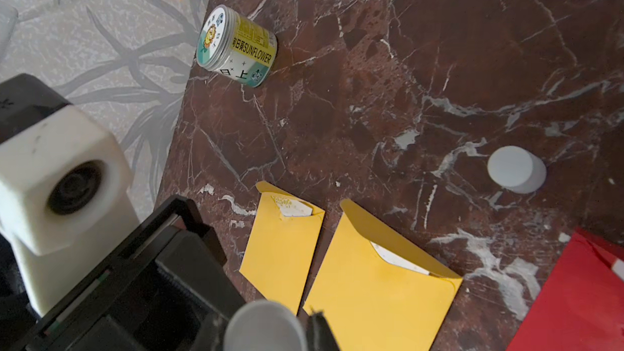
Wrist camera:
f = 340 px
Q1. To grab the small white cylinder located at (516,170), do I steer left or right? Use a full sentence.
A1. Relative to the end effector, the small white cylinder located at (516,170) falls on the right.

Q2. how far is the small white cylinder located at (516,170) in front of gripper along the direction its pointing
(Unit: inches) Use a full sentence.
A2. The approach depth from the fingertips to the small white cylinder located at (516,170) is about 4.3 inches.

